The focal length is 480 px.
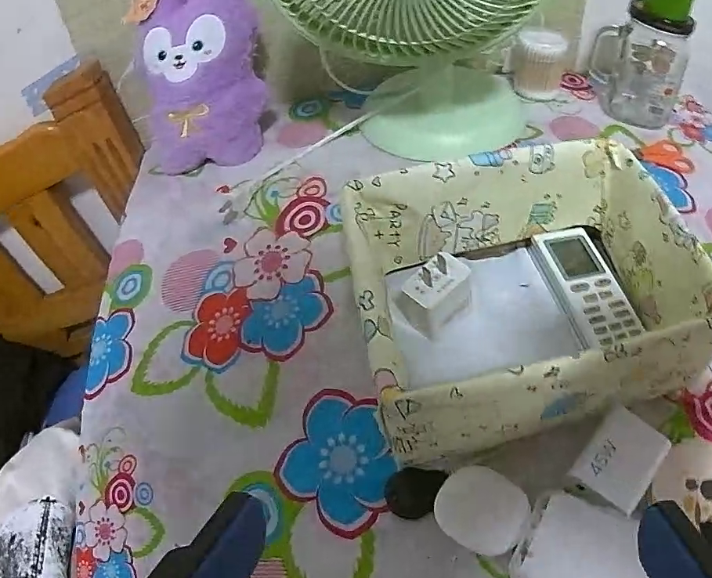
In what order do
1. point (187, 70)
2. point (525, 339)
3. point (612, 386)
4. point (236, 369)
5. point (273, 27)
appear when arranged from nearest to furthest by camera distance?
point (612, 386) < point (525, 339) < point (236, 369) < point (187, 70) < point (273, 27)

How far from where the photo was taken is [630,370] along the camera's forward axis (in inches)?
8.17

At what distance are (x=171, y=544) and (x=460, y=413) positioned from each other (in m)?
0.211

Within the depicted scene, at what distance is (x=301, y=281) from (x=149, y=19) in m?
0.321

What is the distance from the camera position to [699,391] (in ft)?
0.867

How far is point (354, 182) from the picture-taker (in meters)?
0.291

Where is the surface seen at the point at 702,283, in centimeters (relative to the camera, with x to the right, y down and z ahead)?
(19.0, -1.0, 21.8)

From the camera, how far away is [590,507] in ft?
0.699

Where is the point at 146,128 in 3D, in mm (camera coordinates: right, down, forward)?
(-267, -206, 543)

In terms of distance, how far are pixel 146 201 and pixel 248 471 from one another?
33.0 centimetres

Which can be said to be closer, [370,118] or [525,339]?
[525,339]

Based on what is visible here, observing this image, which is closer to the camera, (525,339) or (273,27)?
(525,339)

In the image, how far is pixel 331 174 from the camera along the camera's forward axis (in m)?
0.454

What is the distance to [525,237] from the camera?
336 mm

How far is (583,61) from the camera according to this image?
52.6cm

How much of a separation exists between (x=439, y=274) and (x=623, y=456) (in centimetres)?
15.6

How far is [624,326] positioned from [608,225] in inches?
3.26

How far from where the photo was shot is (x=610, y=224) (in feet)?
1.016

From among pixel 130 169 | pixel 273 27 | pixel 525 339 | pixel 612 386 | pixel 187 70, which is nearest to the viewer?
pixel 612 386

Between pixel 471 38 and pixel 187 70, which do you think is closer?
pixel 471 38

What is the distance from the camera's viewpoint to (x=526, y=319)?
0.316 metres

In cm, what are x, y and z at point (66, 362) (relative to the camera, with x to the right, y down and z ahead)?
(-55.1, 11.1, 78.2)

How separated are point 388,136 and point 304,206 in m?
0.111
